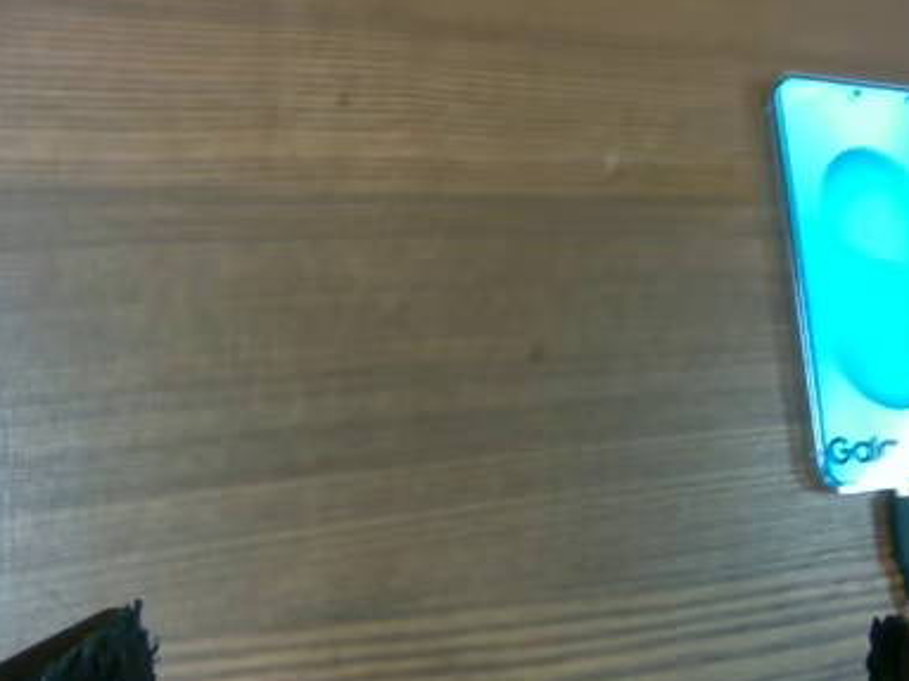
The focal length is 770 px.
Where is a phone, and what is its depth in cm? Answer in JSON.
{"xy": [881, 295], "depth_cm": 26.7}
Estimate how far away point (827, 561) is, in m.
0.249
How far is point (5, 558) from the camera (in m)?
0.180
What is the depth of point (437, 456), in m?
0.216
